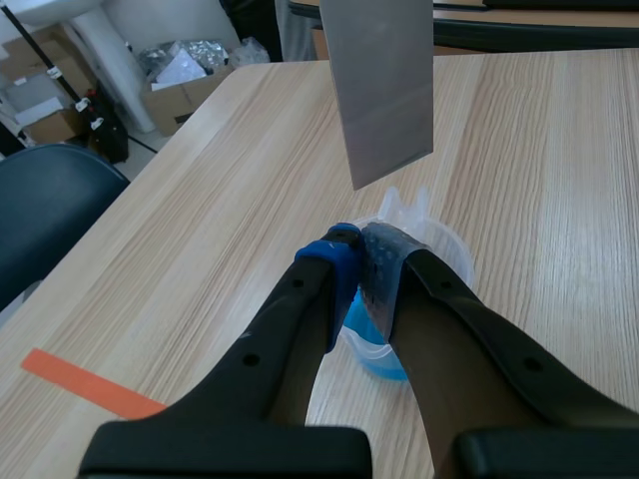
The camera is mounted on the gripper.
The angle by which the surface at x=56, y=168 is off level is 59°.
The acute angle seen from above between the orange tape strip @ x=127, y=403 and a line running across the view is 23°.
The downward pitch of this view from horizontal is 47°.
